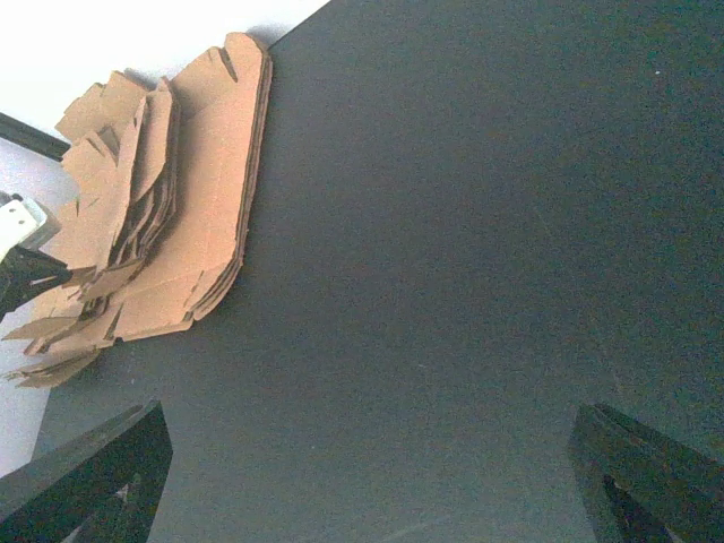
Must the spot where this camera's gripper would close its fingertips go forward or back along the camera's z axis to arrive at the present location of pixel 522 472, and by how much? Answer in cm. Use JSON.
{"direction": "forward", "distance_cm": 12.0}

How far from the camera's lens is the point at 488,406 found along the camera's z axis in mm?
236

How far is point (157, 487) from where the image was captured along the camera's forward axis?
0.300 ft

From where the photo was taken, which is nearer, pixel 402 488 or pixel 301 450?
pixel 402 488

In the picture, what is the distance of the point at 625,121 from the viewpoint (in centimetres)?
23.6

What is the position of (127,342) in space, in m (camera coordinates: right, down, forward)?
(-0.289, 0.087, 0.551)

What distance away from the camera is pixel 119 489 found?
79mm

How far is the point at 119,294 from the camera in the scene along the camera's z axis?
584 millimetres

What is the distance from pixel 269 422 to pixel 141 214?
1.000ft

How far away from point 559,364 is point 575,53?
0.189 meters

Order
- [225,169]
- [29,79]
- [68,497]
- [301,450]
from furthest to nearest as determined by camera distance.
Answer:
[29,79]
[225,169]
[301,450]
[68,497]

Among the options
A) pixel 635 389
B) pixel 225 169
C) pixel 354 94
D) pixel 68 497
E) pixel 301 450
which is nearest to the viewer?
pixel 68 497

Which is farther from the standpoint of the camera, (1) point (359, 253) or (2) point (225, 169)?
(2) point (225, 169)

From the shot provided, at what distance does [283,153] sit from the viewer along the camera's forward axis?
45.0cm

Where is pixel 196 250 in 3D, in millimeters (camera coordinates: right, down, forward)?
(-177, -25, 484)

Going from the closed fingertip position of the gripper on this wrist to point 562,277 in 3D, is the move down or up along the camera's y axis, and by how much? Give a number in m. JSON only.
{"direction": "up", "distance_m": 0.031}

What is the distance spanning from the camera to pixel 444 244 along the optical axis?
0.944 ft

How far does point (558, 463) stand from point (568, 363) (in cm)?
4.7

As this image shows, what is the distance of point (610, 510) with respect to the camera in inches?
3.16

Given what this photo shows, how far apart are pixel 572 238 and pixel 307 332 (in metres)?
0.200

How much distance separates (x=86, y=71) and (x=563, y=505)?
0.773 metres

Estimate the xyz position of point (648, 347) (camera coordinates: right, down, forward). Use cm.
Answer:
(13.1, 3.4, 19.8)

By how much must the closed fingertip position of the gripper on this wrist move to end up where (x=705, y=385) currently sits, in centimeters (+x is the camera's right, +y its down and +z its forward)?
(14.1, 1.3, 8.6)

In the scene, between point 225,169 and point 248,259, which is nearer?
point 248,259

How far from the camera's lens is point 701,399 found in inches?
7.10

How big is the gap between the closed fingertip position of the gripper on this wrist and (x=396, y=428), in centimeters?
18.5

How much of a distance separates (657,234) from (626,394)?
0.253 ft
